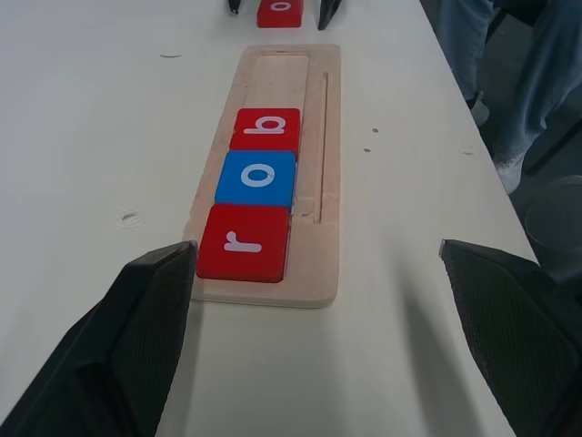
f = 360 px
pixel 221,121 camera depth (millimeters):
181
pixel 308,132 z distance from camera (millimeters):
173
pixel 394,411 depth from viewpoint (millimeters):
105
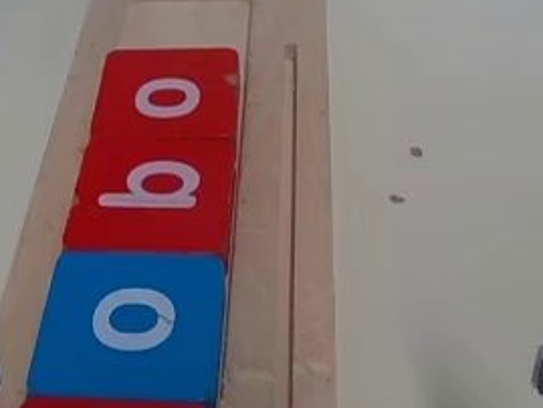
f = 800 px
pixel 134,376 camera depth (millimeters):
123
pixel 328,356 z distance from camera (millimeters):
133
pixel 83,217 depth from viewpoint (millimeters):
151
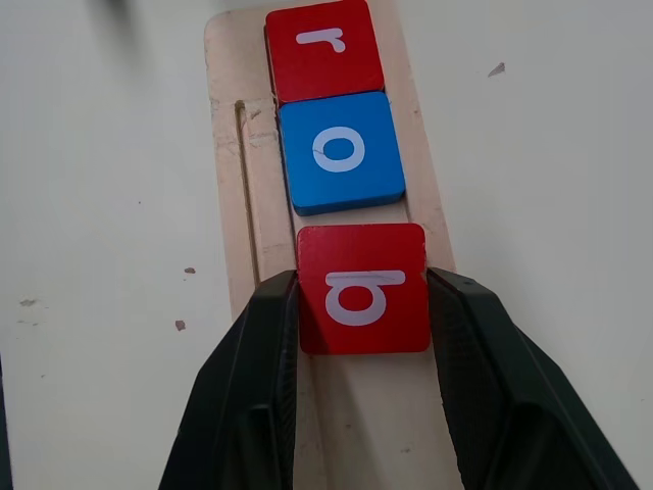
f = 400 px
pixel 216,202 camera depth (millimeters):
122
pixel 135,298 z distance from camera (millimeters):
119
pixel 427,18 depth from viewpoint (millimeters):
130
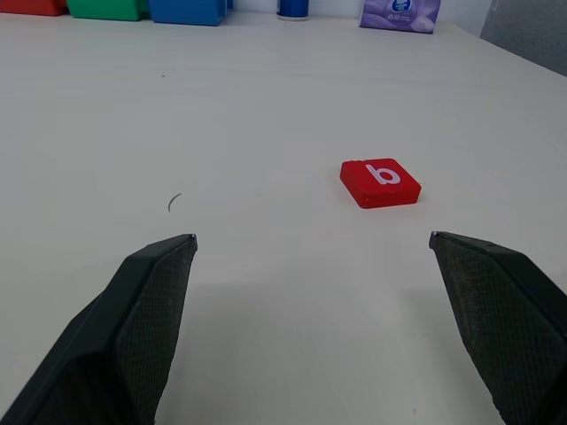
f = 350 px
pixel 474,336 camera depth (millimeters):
81
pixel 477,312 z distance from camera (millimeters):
80
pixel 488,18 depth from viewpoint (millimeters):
704
